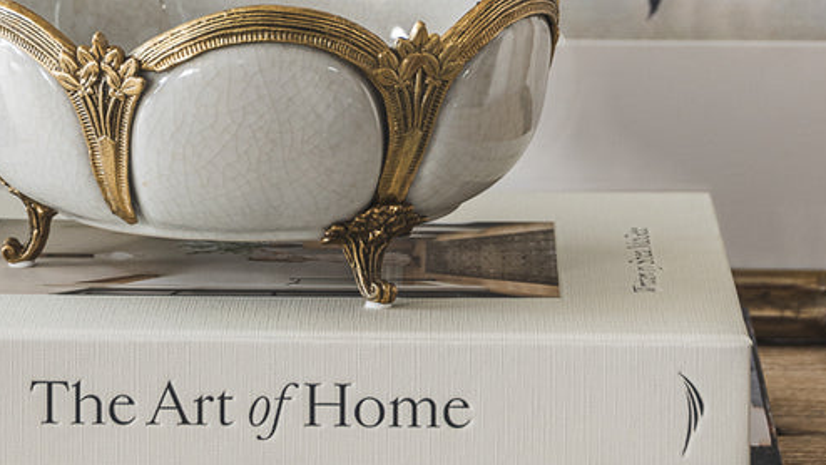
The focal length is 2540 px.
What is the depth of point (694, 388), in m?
0.715
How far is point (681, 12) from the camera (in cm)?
95.9
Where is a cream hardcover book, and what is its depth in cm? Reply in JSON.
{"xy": [256, 348], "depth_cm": 72.1}
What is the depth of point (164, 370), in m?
0.722
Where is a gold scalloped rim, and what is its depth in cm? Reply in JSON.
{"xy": [346, 42], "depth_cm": 71.7}
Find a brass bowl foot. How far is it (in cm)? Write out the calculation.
Position in the image: (372, 245)
Edge pixels: (363, 296), (380, 203)
Span in the image = √((380 - 363)² + (296 - 203)²) = 95 px
Physical span ≈ 2.8 cm
Depth = focal length · physical span / span in the image = 2540 · 2.8 / 95 = 74.9 cm
